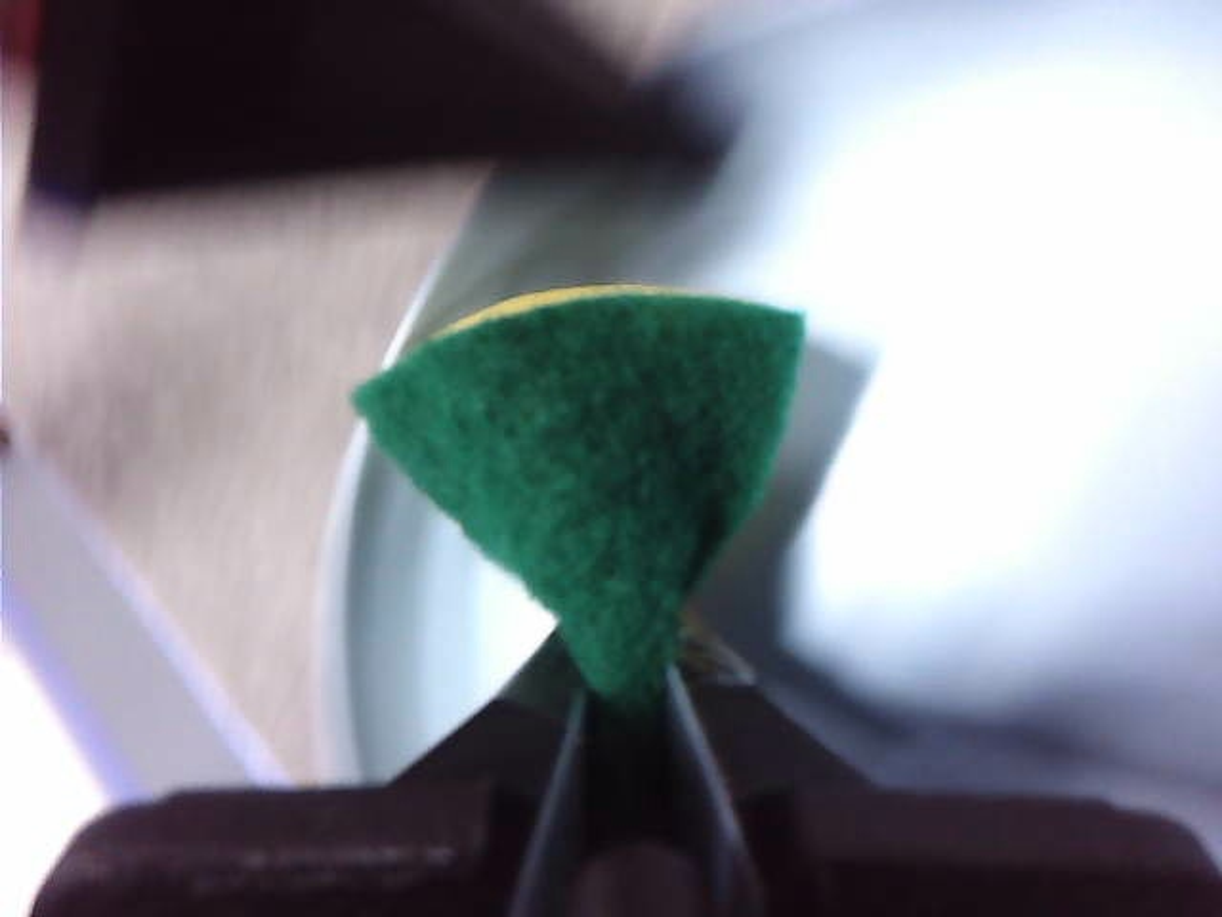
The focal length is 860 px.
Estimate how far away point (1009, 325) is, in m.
0.169
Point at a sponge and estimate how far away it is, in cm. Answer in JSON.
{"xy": [596, 428], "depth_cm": 10.3}
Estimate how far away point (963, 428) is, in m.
0.172
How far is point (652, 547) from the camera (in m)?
0.103
